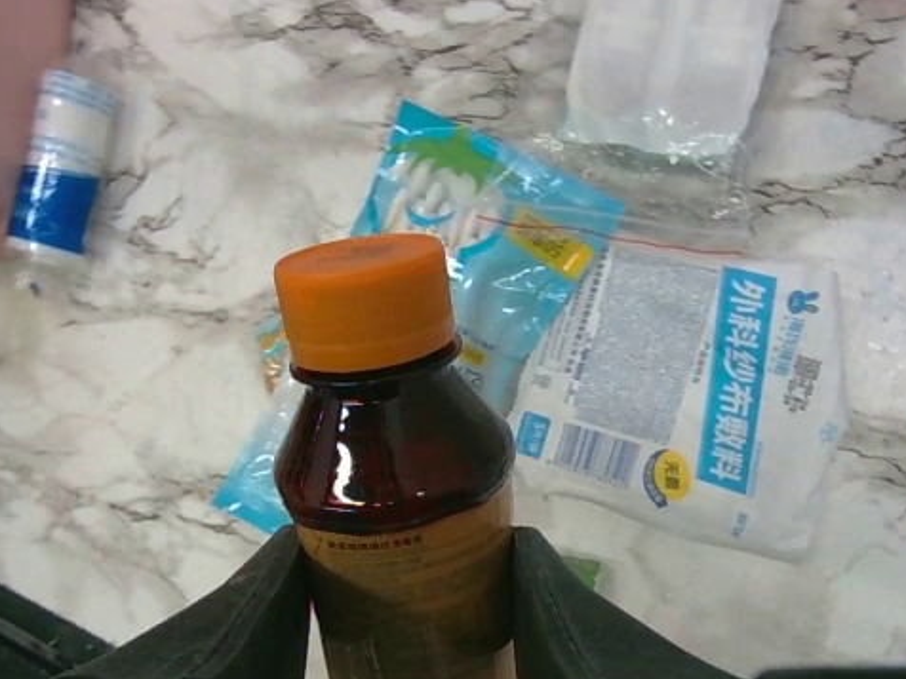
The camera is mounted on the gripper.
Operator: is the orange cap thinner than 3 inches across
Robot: Yes
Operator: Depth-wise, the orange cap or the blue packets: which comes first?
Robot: The orange cap is nearer the lens.
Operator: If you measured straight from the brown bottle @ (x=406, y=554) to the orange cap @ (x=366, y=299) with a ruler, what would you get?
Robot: 1.6 inches
